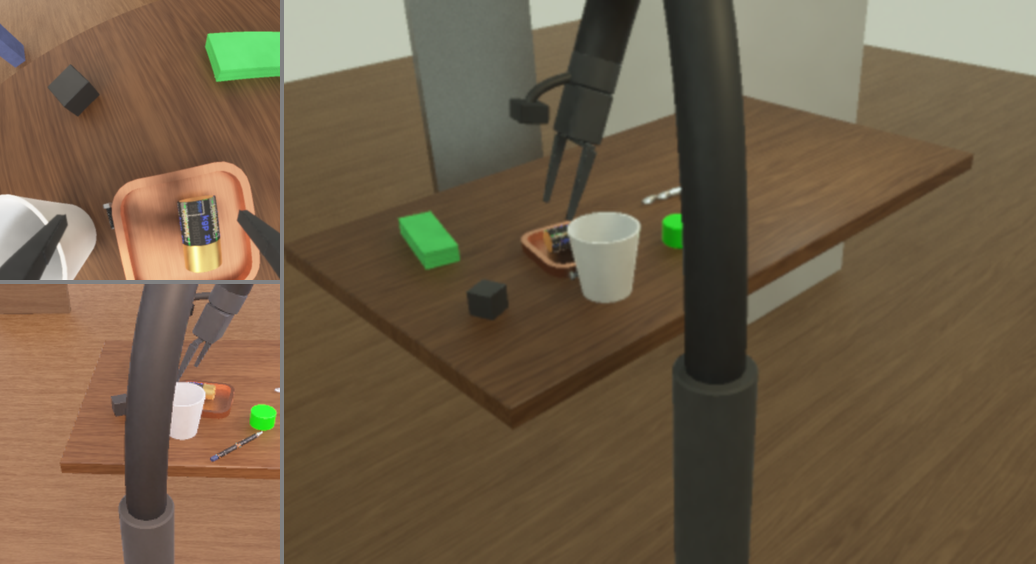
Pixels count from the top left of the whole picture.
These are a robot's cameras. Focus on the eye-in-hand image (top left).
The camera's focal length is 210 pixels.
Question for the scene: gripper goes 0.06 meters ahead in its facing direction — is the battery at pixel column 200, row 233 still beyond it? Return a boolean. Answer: false
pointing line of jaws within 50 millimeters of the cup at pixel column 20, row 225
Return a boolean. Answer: false
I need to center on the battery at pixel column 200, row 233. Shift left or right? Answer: right
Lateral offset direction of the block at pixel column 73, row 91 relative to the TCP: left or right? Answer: left
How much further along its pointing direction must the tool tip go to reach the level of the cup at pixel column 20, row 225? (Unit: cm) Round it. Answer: 4 centimeters
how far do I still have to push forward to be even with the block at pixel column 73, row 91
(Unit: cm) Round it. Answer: 9 centimeters
